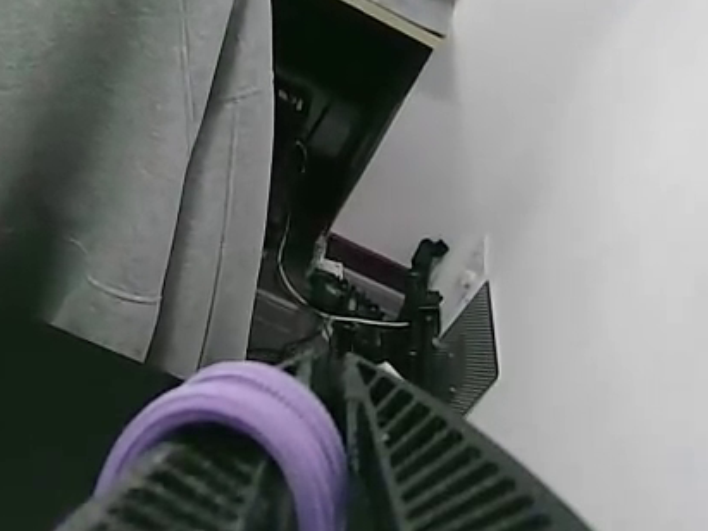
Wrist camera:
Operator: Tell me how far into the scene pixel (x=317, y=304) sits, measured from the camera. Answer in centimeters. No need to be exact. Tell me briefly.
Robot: Roughly 175 centimetres.
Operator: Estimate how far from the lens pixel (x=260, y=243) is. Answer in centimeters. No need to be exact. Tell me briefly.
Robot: Depth: 76 centimetres.
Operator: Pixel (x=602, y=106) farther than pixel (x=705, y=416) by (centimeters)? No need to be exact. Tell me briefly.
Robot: 54 centimetres farther.
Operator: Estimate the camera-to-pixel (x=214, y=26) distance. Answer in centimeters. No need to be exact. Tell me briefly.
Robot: Depth: 61 centimetres.
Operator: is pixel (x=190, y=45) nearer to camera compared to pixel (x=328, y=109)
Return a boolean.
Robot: true
